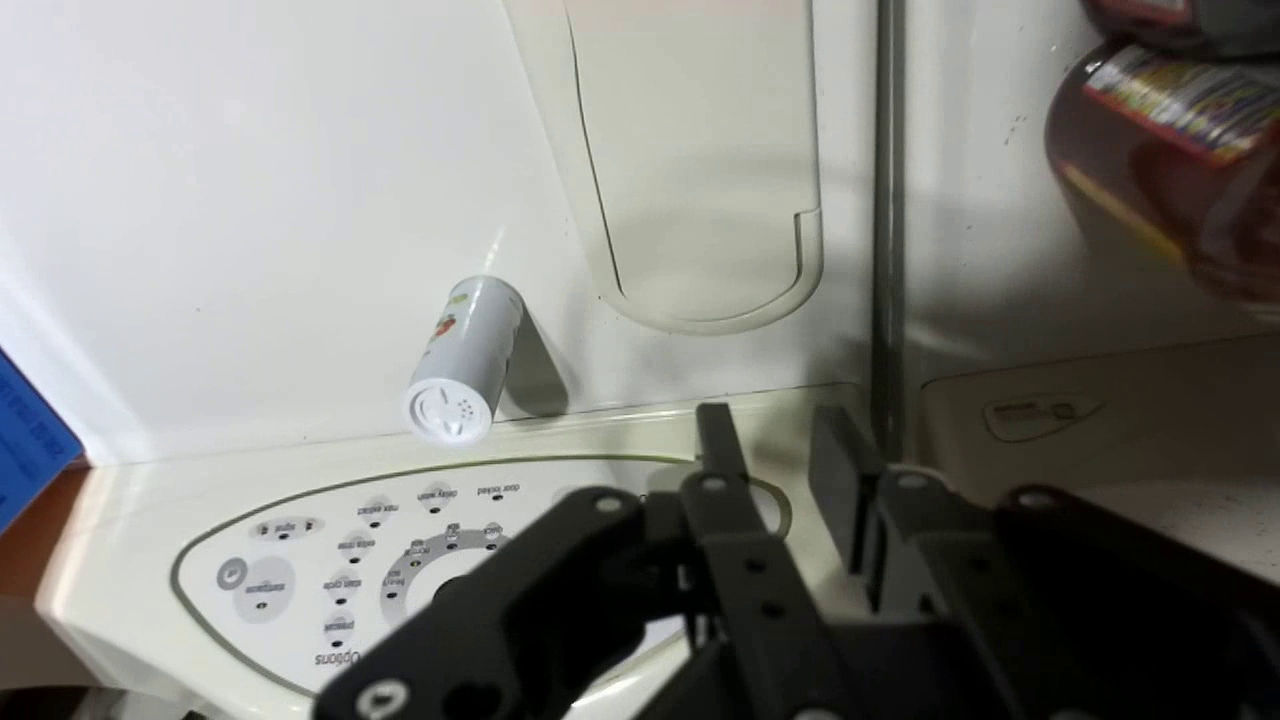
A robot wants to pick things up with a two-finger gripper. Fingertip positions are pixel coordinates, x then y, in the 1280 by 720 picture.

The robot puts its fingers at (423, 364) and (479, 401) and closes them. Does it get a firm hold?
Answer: No

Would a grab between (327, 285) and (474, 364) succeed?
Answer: No

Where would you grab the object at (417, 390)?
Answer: [[396, 350], [524, 393]]

